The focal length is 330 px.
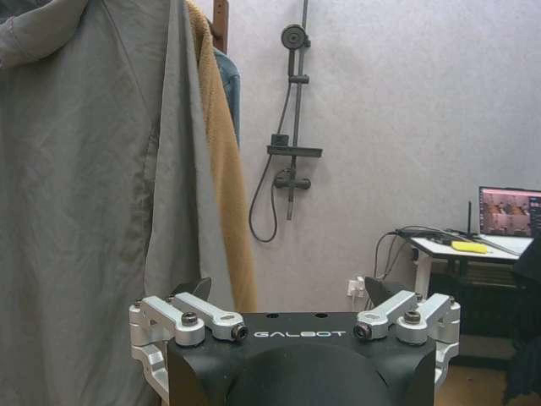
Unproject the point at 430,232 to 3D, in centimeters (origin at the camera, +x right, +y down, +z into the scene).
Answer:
(73.7, 11.3, 154.2)

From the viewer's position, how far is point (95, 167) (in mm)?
332

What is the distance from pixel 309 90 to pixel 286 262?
92.1 centimetres

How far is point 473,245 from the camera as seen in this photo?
1339mm

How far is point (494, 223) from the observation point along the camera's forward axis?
1.521m

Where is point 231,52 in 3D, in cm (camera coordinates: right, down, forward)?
(-21.1, -81.0, 172.5)

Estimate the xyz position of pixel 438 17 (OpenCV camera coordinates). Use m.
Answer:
(0.826, -0.947, 1.641)

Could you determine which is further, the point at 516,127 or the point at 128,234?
the point at 516,127

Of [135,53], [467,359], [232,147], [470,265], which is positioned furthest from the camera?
[467,359]

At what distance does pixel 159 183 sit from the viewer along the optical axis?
0.331m

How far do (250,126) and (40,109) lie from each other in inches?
58.32

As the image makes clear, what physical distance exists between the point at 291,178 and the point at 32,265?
1.414 m

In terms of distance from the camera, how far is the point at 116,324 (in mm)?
351

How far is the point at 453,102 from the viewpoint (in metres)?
1.682

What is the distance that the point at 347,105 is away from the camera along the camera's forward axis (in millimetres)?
1721

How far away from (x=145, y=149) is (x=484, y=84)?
1.873 metres

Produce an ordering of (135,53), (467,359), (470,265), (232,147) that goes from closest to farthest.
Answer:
(135,53), (232,147), (470,265), (467,359)

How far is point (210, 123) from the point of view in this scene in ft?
1.209

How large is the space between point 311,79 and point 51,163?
157.6 centimetres

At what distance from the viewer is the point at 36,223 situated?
352 millimetres

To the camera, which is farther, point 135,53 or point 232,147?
point 232,147

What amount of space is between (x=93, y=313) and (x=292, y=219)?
4.899 feet

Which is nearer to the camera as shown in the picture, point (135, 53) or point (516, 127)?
point (135, 53)
